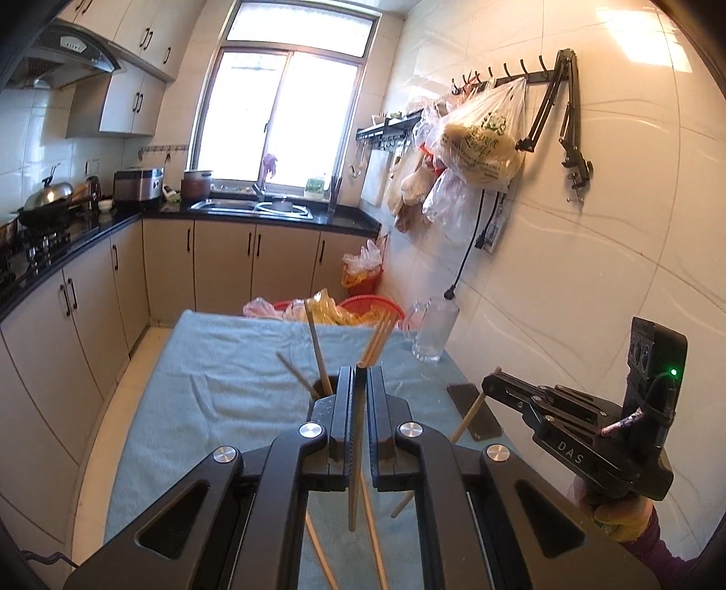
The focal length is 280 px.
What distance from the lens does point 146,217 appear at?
3.881 ft

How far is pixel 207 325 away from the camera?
59.4 cm

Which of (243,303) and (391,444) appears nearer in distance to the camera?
(391,444)

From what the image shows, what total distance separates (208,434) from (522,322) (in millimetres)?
719

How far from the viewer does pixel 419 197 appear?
1029 millimetres

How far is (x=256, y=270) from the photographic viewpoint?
1533mm

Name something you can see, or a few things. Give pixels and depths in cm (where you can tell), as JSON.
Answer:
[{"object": "dark holder", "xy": [325, 386]}, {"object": "red basket", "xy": [377, 307], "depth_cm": 117.8}, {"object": "glass mug", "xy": [434, 331]}, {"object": "blue towel", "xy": [218, 363], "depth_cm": 49.9}, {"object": "window", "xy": [282, 109]}, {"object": "sink", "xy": [252, 207]}]

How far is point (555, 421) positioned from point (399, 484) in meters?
0.133

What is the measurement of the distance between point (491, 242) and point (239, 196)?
1694mm

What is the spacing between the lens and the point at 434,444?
0.233ft

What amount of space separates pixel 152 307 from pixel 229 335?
135.9 centimetres

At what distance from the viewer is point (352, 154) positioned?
182.4 centimetres

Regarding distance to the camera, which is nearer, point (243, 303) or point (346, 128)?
point (243, 303)

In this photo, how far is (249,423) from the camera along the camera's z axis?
400 mm

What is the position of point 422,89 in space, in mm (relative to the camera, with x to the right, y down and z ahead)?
(331, -1141, 1152)

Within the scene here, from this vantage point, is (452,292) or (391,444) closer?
(391,444)

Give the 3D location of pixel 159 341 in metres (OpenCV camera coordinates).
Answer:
(-1.249, 0.245, 1.392)

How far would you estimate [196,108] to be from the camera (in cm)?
135.9
